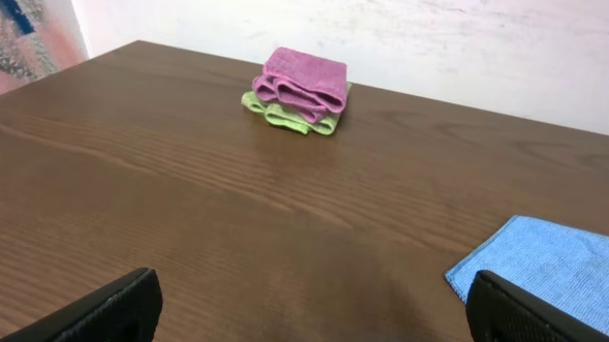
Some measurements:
**Question:** Does moving the gripper forward 200 mm result in the fingertips stopping short of the purple cloth at pixel column 303, row 82? True or false?
**Answer:** true

**Question:** For the blue cloth at pixel column 574, row 266, the stationary target, which direction must the purple cloth at pixel column 303, row 82 be moved horizontally in the image?
**Answer:** right

**Question:** Judging by the photo, is the blue cloth at pixel column 574, row 266 more to the left or more to the right than the yellow-green cloth at pixel column 280, row 116?
**Answer:** right

**Question:** Assuming the yellow-green cloth at pixel column 280, row 116 stays put, should the blue cloth at pixel column 574, row 266 be carried down or up in the picture to reach it?
**Answer:** up

